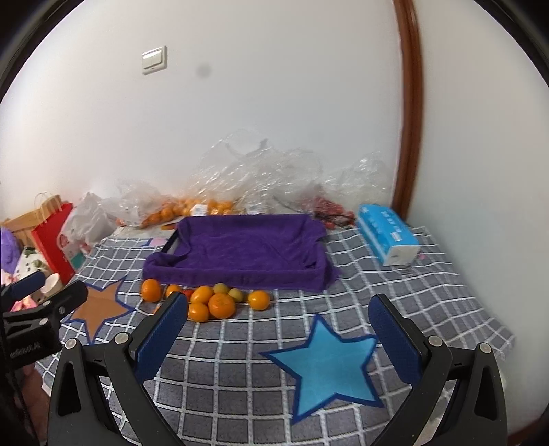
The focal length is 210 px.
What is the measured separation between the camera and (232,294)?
33.2 cm

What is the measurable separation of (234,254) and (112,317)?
29.0cm

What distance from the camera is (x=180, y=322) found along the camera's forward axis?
0.09 m

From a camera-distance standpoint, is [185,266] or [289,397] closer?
[289,397]

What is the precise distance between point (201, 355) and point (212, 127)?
575 mm

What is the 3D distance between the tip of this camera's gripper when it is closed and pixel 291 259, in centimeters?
29.5

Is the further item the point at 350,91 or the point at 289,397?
the point at 350,91

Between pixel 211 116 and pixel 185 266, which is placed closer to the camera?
pixel 185 266

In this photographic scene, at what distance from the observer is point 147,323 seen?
0.239 ft

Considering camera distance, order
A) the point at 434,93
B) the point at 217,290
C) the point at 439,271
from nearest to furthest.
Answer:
the point at 217,290 < the point at 439,271 < the point at 434,93

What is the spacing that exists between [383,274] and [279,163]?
0.32 m

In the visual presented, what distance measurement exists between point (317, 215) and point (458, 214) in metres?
0.39

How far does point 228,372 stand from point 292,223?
0.36 m

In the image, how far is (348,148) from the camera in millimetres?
595

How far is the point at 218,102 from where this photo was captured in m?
0.51

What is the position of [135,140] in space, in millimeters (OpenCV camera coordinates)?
(-473, -309, 533)

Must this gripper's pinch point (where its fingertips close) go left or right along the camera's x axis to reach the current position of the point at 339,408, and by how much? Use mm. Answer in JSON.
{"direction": "right", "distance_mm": 73}

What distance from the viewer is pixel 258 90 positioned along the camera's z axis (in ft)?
1.63

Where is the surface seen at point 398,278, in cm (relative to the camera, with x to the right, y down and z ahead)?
(22.9, 8.5, 35.4)

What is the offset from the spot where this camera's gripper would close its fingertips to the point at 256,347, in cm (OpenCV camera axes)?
(-3.1, 12.2, 13.5)

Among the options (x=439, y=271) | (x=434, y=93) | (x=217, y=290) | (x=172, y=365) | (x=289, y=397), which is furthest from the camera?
(x=434, y=93)

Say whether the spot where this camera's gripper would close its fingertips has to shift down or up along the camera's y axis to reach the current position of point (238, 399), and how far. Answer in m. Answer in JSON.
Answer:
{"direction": "down", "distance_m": 0.165}

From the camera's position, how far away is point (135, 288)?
0.34 meters

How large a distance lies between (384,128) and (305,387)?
70.3cm

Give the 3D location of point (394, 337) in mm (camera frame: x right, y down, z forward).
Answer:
(51, 46, 76)

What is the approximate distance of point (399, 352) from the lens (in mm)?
69

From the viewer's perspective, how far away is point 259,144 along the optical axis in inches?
22.99
